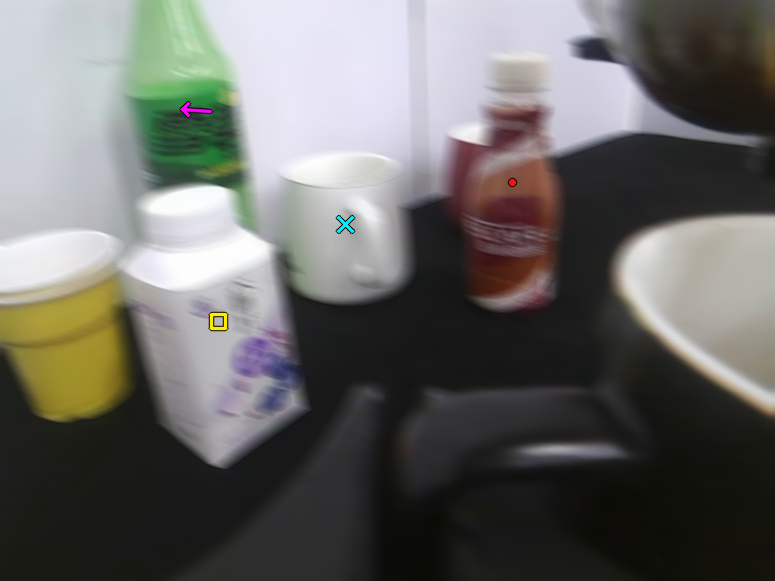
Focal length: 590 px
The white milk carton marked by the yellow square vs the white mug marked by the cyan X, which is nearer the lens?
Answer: white milk carton
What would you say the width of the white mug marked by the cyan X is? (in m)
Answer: 0.084
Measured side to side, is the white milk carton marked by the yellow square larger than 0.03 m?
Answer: yes
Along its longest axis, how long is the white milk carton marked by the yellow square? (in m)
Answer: 0.123
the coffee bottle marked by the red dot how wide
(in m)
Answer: 0.050
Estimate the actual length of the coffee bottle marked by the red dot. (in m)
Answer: 0.151
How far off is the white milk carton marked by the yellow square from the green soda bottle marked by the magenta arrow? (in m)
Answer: 0.140
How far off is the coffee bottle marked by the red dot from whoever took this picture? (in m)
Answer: 0.349
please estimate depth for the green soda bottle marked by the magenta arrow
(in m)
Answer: 0.328
